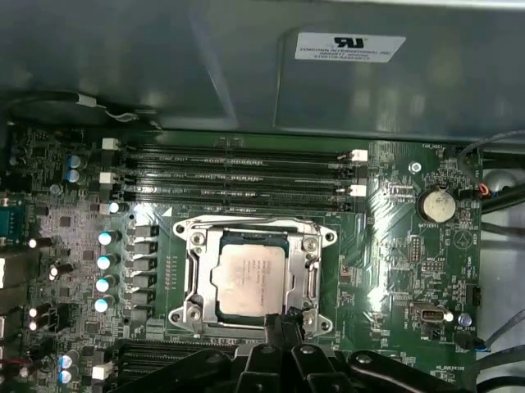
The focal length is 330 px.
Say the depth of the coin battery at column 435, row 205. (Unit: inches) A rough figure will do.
around 8 inches
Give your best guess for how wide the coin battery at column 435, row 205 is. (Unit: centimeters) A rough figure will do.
around 2 centimeters
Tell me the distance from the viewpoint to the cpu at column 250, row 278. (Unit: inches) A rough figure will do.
around 8 inches
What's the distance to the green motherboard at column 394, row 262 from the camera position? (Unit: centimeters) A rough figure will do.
around 21 centimeters
